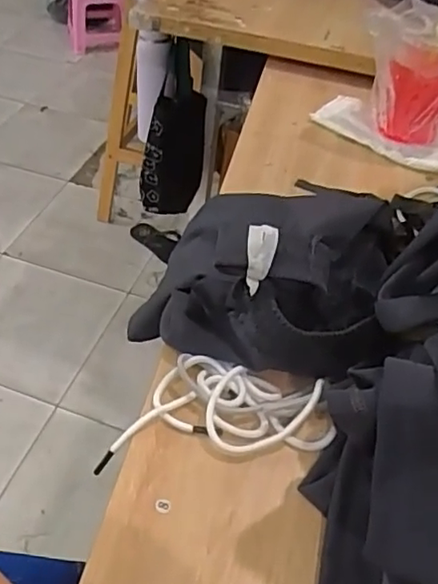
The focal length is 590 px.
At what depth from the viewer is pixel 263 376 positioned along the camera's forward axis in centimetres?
51.5

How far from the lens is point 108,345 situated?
144.9cm

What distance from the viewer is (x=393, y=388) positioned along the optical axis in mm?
358

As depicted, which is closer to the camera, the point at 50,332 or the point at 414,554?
the point at 414,554

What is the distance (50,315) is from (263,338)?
113.8 cm

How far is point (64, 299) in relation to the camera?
1.570 meters

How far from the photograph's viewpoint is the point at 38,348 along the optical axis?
1476mm

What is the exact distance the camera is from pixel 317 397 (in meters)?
0.489

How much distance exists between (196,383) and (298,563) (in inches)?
6.27

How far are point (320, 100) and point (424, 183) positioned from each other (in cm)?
21.9

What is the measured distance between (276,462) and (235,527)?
0.065 meters

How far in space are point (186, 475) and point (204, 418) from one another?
54mm

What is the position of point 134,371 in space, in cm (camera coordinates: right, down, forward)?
(-20.2, 19.0, 140.1)

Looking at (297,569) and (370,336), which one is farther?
(370,336)

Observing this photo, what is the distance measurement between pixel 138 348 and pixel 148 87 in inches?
23.29

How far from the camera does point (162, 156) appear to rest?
127.0cm

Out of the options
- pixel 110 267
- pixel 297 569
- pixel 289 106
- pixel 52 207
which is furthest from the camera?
pixel 52 207

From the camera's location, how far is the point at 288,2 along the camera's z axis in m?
1.017

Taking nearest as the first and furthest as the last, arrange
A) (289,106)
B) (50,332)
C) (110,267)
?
(289,106) → (50,332) → (110,267)

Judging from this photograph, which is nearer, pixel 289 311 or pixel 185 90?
pixel 289 311

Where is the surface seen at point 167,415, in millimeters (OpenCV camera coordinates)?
(-42, 100, 478)

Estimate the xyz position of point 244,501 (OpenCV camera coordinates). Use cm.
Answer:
(1.8, 15.5, 43.9)

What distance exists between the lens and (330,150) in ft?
2.631
